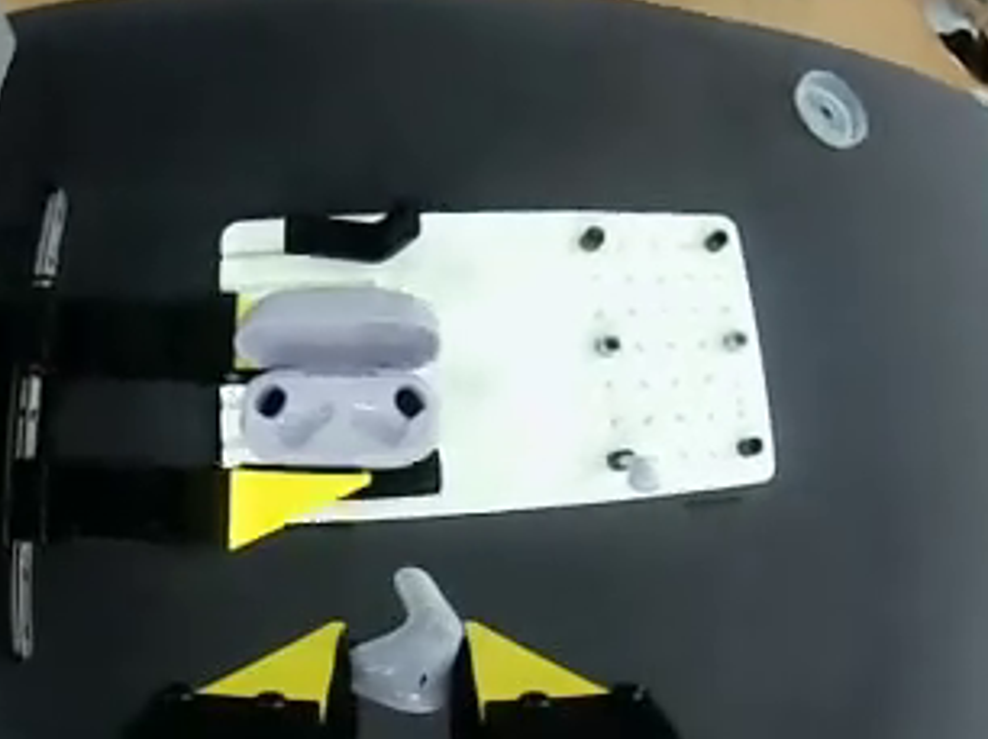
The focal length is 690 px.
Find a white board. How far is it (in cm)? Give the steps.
Location: (540, 401)
Edge pixels: (490, 215), (504, 512)
Apparent span = √((504 - 490)² + (512 - 215)²) = 297 px
True span ≈ 15.8 cm
Depth = focal length × true span / apparent span = 690 × 15.8 / 297 = 36.7 cm
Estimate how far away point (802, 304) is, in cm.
37.9
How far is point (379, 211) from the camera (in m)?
0.365
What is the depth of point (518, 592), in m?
0.332
